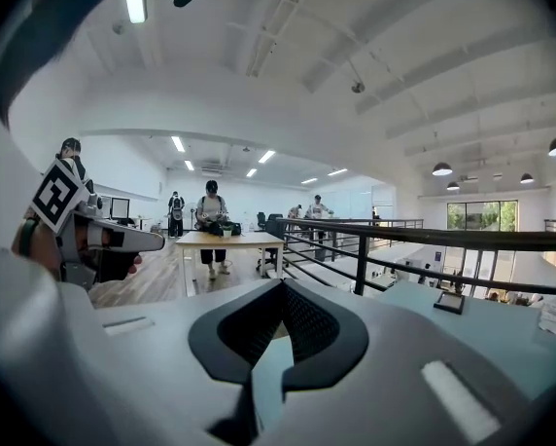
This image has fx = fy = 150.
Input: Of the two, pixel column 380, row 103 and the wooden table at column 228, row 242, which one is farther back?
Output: pixel column 380, row 103
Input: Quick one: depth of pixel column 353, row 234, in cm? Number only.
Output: 100
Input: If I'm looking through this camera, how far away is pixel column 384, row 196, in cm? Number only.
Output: 396
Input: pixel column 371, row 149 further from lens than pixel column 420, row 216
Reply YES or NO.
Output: NO
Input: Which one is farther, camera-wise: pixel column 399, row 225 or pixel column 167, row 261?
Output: pixel column 399, row 225
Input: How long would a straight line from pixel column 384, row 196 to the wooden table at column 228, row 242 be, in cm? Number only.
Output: 475
